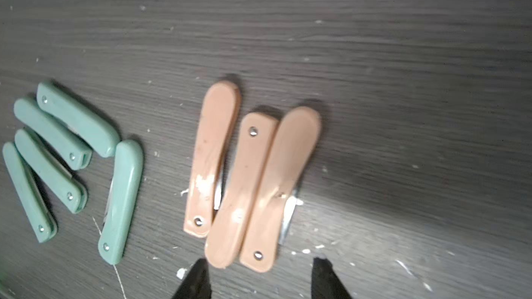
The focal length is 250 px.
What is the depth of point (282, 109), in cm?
15.0
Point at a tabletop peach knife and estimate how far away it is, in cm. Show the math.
Position in the image: (298, 129)
Edge pixels: (251, 268), (306, 107)
Span in the image = √((306 − 251)² + (268 − 107)²) = 170 px
Actual span ≈ 10.0 cm
Distance from the camera = focal length × actual span ÷ span in the image = 250 × 10.0 ÷ 170 = 14.7 cm
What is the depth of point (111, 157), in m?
0.21
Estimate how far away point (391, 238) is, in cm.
13.3
